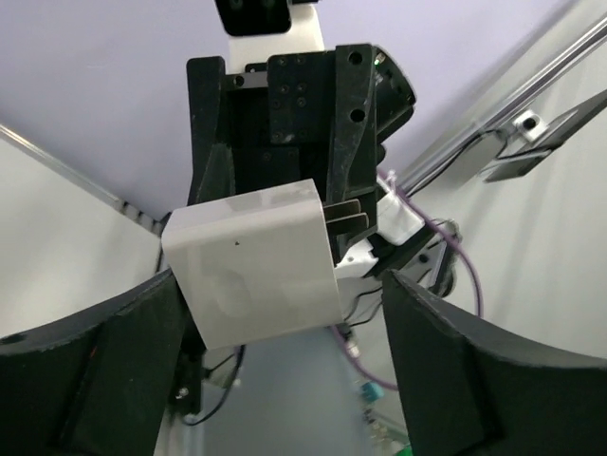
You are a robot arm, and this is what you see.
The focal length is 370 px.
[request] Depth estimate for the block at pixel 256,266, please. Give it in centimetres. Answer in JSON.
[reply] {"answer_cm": 12.9}
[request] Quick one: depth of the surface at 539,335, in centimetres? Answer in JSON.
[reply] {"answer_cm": 132.0}
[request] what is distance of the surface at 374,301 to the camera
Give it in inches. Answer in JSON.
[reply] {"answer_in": 43.5}
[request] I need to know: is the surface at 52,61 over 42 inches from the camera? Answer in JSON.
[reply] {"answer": false}
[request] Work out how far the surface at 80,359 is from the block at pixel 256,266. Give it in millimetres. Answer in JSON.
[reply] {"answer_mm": 63}
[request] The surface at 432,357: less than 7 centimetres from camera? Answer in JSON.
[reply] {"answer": false}
